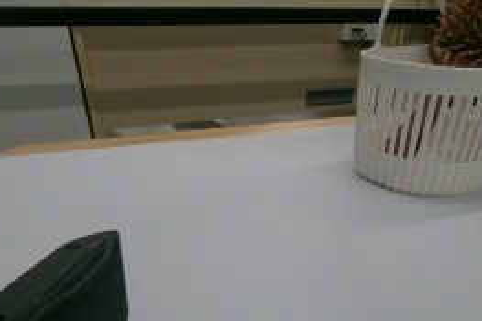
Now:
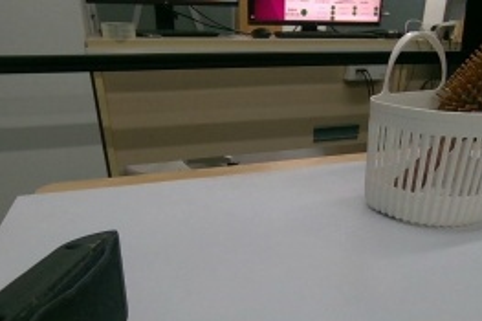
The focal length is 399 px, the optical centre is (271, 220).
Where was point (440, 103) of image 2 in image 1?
[436, 57]
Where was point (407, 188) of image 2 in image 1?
[399, 153]
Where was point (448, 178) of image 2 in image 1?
[443, 143]
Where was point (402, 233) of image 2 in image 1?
[392, 203]
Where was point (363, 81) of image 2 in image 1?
[359, 41]
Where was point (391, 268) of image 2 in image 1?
[378, 242]
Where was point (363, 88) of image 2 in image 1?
[359, 49]
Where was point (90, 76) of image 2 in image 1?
[69, 31]
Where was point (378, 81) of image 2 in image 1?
[375, 41]
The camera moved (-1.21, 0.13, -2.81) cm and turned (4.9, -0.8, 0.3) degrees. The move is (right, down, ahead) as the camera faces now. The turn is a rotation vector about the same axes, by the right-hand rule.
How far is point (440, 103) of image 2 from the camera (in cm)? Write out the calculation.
Match in image 1: (436, 57)
Lens distortion: small
With the camera's turn undone = (436, 57) rotated by (-4.9, 0.8, -0.3) degrees = (437, 94)
Disparity in y = 94 − 103 = -9 px, too small to triangulate
Depth by eye ≈ 40.6 cm
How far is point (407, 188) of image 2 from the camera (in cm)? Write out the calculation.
Match in image 1: (399, 153)
Lens distortion: small
With the camera's turn undone = (399, 153) rotated by (-4.9, 0.8, -0.3) degrees = (404, 187)
Disparity in x = 404 − 407 = -3 px, too small to triangulate
Depth by eye ≈ 34.3 cm
